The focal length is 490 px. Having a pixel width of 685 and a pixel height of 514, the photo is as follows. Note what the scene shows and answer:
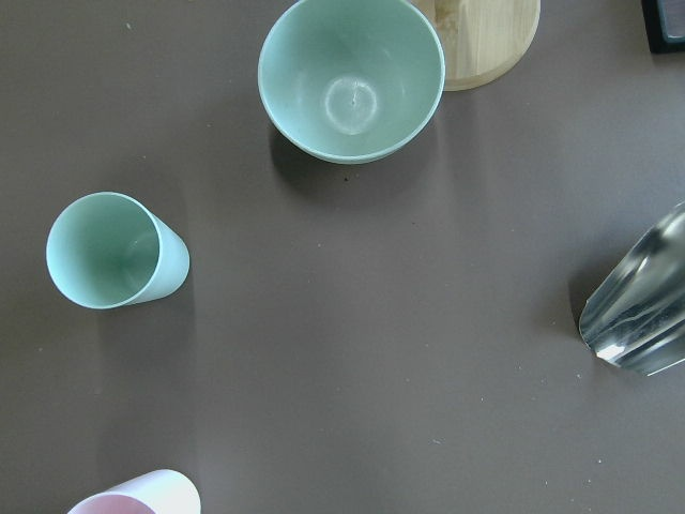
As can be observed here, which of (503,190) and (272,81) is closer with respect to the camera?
(272,81)

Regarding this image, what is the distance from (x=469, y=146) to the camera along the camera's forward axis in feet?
1.32

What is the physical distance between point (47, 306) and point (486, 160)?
1.230 feet

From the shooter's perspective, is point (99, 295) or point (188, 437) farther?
point (188, 437)

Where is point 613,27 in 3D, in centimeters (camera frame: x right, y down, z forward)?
(22.5, -19.0, 41.0)

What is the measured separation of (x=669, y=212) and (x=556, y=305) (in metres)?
0.12

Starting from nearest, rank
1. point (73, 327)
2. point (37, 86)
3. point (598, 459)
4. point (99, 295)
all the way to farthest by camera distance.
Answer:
1. point (99, 295)
2. point (598, 459)
3. point (73, 327)
4. point (37, 86)

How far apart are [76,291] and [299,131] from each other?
192 mm

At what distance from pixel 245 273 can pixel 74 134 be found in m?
0.19

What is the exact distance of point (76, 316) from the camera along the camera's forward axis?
398mm

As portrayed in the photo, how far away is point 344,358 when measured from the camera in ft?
1.26

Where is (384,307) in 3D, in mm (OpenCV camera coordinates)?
(32, 41, 388)

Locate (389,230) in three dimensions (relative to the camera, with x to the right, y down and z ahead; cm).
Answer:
(3.6, -2.0, 39.6)

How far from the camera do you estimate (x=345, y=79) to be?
0.41m

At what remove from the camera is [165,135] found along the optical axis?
0.41m

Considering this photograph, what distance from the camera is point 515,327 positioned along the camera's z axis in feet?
1.25

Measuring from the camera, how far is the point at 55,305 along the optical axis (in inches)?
15.76

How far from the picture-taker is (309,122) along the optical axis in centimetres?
39.5

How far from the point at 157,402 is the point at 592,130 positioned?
408 millimetres

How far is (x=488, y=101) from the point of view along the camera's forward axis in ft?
1.33

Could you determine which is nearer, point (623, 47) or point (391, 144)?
point (391, 144)

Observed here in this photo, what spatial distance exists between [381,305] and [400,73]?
0.18 meters

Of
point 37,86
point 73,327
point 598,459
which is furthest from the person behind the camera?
point 37,86
